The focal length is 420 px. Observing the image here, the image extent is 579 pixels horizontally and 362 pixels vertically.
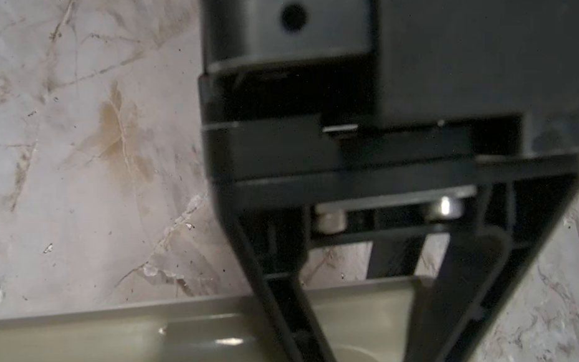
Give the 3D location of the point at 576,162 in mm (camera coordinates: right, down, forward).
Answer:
(48, -2, 79)

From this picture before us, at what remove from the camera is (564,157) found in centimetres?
7.9

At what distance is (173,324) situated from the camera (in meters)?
0.095

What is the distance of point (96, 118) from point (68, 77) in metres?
0.026

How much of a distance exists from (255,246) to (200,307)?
3.5 centimetres

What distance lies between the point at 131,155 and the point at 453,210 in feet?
0.672

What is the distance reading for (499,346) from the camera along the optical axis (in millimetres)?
414

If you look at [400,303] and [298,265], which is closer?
[298,265]

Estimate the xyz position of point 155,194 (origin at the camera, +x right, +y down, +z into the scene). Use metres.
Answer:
(-0.082, 0.008, 0.245)

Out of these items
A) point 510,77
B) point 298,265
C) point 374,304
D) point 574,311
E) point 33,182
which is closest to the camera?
point 510,77

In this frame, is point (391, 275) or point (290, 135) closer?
point (290, 135)

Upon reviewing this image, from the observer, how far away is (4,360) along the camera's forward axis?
0.287 ft

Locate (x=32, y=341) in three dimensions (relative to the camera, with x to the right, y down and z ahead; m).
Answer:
(-0.061, 0.036, 0.089)

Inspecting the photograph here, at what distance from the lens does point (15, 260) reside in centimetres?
19.3

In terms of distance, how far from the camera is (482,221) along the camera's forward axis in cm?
8.0

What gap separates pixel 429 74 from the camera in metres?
0.054

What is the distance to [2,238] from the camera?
0.631 feet

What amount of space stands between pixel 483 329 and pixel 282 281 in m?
0.045

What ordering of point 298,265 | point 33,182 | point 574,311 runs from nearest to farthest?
point 298,265, point 33,182, point 574,311

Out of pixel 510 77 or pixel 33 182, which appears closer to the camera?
pixel 510 77

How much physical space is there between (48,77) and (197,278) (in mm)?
137

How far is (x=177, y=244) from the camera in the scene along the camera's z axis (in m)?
0.247

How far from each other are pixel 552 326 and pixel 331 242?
0.491 meters
